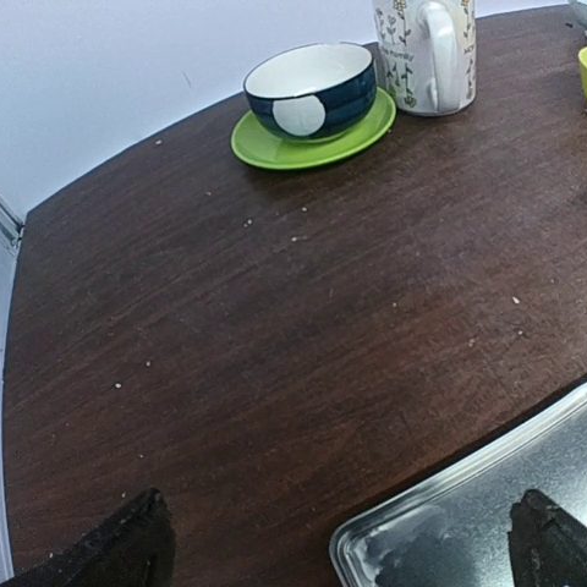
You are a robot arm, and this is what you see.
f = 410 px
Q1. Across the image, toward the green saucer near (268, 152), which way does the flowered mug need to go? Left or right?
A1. left

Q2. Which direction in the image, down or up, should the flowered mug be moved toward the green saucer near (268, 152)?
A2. down

